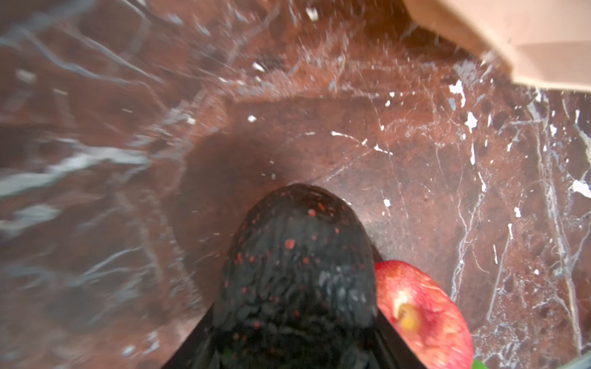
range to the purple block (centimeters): not found
pixel of the red apple: (422, 313)
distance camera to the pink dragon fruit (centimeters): not in this picture
nearer the camera, the spot at pixel (389, 330) or the counter at pixel (416, 160): spot at pixel (389, 330)
the spot at pixel (86, 294) depth (from camera) (centimeters): 10
